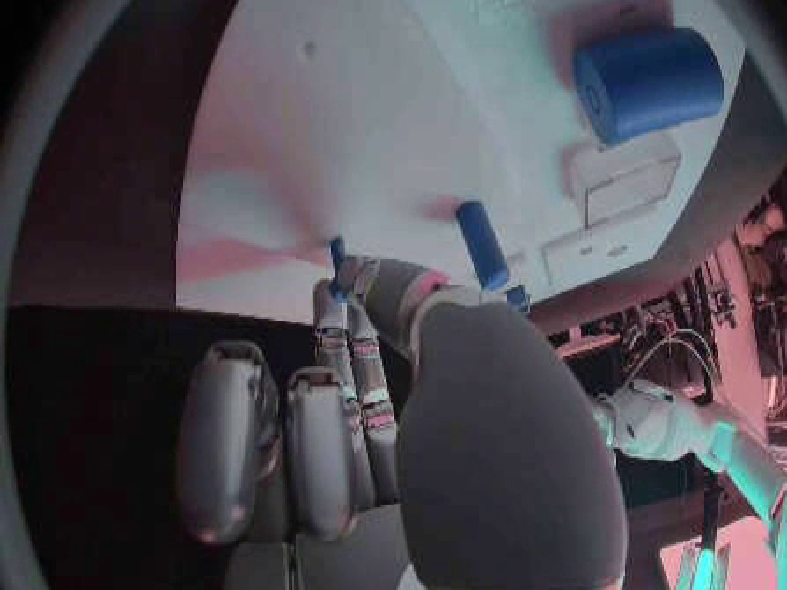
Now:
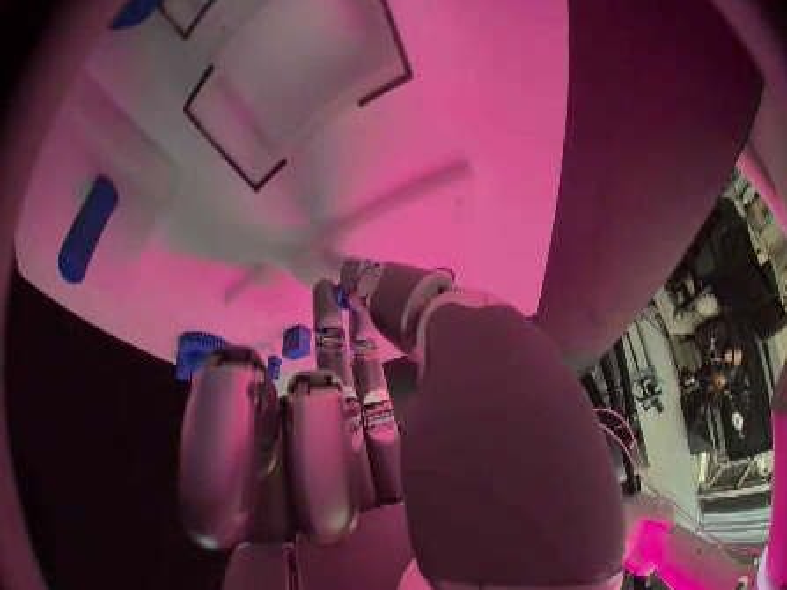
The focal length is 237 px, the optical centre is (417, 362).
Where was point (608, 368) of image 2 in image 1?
[689, 287]
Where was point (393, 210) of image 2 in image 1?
[615, 224]
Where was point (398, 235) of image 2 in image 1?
[610, 234]
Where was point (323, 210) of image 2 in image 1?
[581, 223]
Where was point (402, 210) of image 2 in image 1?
[619, 224]
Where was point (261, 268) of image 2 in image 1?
[522, 253]
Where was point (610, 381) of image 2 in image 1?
[691, 298]
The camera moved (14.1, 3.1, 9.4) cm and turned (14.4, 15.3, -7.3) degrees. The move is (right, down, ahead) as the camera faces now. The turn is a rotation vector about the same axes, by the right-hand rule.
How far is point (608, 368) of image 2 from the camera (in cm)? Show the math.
Same point in image 1: (689, 287)
Lens distortion: too large to triangulate
Depth ≈ 44.9 cm
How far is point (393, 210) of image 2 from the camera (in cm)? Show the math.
Same point in image 1: (615, 224)
Lens distortion: too large to triangulate
Depth ≈ 10.9 cm
